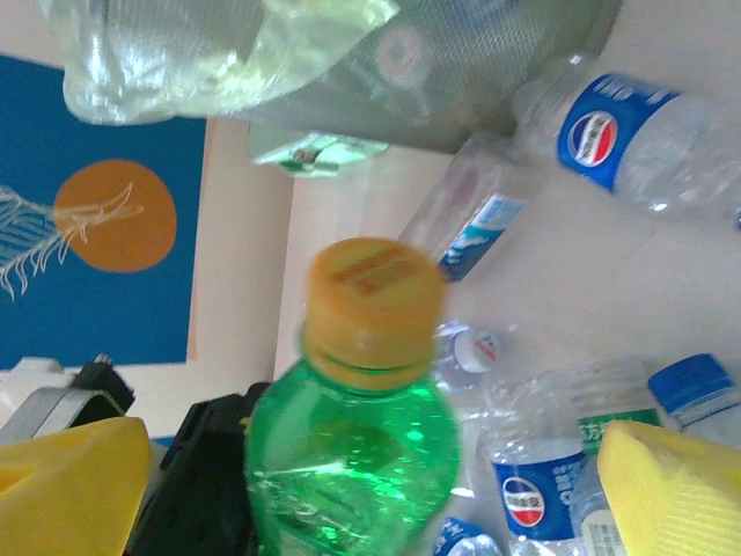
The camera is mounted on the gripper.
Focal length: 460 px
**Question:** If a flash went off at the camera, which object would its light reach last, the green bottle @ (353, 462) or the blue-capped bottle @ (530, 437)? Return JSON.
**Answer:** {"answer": "the blue-capped bottle"}

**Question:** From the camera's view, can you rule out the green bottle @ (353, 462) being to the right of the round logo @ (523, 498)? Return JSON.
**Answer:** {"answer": "yes"}

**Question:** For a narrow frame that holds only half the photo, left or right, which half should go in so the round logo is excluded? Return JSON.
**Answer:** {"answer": "left"}

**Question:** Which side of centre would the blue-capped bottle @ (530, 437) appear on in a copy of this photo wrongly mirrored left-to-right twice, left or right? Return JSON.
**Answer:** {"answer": "right"}

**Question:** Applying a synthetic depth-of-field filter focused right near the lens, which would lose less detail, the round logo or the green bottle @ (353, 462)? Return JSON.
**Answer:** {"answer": "the green bottle"}

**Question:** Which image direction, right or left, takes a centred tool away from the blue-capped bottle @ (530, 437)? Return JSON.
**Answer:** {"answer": "left"}

